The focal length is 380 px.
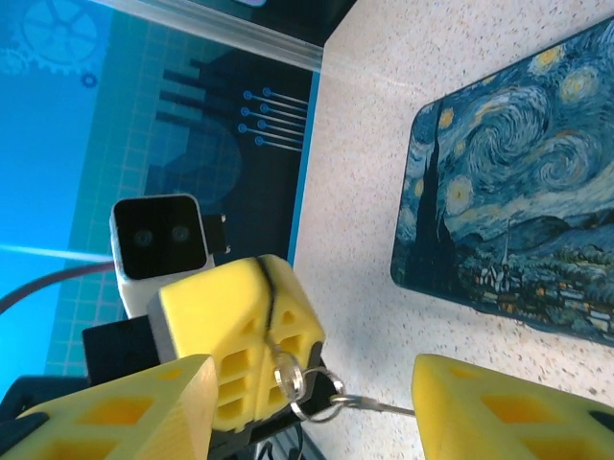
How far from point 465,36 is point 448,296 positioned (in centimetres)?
27.1

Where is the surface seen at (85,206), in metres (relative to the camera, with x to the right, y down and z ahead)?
(-0.405, -0.050, 0.678)

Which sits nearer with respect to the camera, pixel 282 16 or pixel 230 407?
pixel 230 407

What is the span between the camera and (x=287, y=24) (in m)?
0.77

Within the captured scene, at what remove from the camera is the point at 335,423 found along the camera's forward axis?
0.46 metres

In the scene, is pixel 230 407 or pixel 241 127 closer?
pixel 230 407

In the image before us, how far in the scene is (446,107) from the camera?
0.24 metres

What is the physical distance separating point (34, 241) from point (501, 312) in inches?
29.09

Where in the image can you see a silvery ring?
[291,381]

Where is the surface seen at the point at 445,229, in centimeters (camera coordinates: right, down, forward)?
(8.1, -0.3, 22.2)

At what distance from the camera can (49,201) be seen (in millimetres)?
658

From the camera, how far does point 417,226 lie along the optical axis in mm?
249

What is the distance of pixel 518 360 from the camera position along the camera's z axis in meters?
0.24

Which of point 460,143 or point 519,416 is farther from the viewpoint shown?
point 460,143

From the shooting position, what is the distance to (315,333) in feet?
0.43

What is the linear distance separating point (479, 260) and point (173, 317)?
152mm

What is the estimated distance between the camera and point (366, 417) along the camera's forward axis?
1.318 feet

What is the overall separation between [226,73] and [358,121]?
0.37 meters
